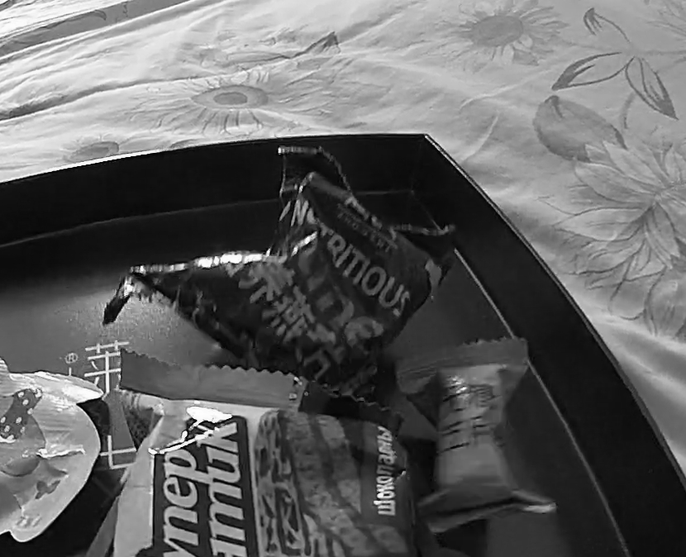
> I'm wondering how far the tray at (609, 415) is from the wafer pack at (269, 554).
approx. 116 mm
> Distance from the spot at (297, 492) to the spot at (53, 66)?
approx. 483 mm
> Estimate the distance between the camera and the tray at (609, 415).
approx. 140 mm
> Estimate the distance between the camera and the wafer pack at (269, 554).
approx. 78 mm
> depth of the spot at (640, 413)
approx. 128 mm
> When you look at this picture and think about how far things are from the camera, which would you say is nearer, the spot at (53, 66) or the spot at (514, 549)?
the spot at (514, 549)
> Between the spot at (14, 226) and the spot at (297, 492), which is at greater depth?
the spot at (14, 226)
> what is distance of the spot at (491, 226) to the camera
approx. 197 mm
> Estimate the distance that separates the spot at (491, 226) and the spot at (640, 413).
approx. 94 mm
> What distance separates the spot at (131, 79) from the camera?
approx. 364 mm
